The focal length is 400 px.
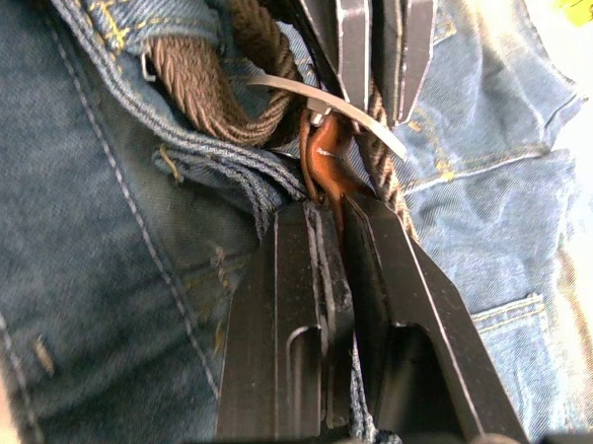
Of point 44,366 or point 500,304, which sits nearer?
point 44,366

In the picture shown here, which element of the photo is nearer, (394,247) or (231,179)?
(394,247)

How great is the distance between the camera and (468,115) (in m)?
0.226

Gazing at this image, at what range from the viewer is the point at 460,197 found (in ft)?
0.637

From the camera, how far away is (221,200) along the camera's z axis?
111 millimetres

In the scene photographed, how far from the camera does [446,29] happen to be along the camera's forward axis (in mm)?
246

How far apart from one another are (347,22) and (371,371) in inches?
2.61

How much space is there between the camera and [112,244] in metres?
0.099

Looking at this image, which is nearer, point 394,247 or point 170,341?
point 394,247

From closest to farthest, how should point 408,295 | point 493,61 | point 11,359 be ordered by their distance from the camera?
point 408,295
point 11,359
point 493,61

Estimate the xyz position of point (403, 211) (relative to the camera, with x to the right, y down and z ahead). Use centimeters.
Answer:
(2.6, -0.3, 9.7)

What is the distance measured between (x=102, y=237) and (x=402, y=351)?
0.075 meters

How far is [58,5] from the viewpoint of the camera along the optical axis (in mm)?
88

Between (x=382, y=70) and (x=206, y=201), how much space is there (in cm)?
5.6

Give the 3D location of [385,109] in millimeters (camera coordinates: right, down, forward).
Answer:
(21, -27, 94)

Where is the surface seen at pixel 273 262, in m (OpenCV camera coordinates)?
(-0.004, 0.007, 0.070)

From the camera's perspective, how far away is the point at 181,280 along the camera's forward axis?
0.104 metres

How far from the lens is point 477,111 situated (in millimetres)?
237

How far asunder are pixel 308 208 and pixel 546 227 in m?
0.190

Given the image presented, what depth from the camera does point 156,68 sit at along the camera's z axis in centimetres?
9.4

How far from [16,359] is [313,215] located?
7.1cm

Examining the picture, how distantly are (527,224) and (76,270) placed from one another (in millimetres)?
217

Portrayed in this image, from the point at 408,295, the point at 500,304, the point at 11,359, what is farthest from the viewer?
the point at 500,304
